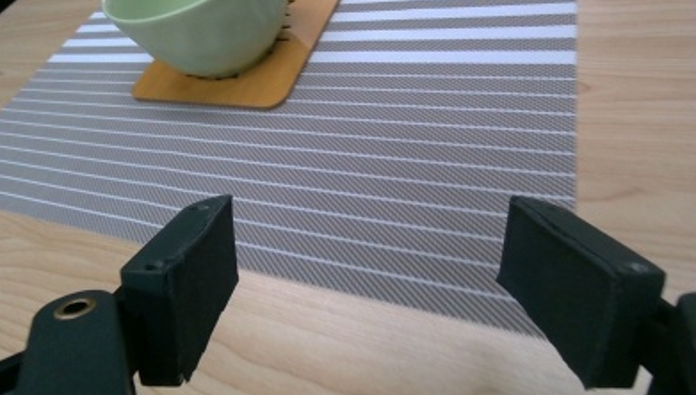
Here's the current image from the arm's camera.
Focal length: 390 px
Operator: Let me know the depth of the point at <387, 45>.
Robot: about 10.1 inches
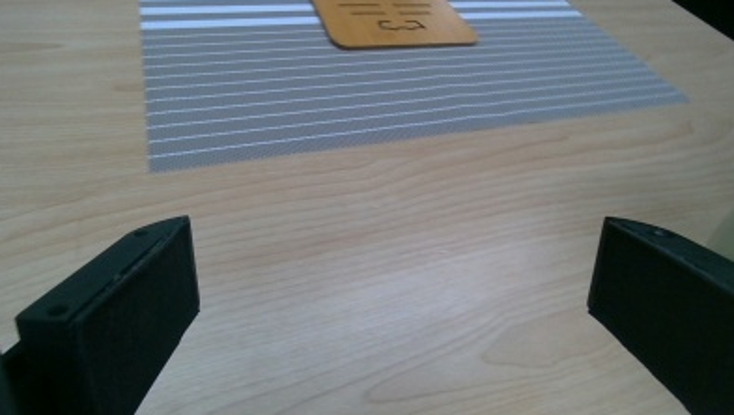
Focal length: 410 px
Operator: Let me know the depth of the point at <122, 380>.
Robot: about 2.4 inches
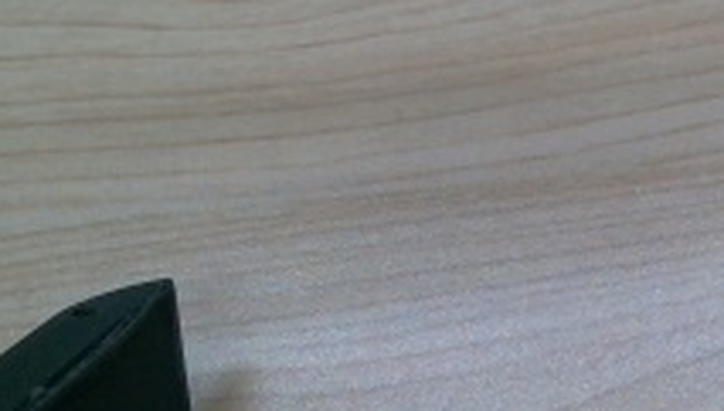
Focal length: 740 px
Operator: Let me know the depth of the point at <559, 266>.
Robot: about 4.1 inches
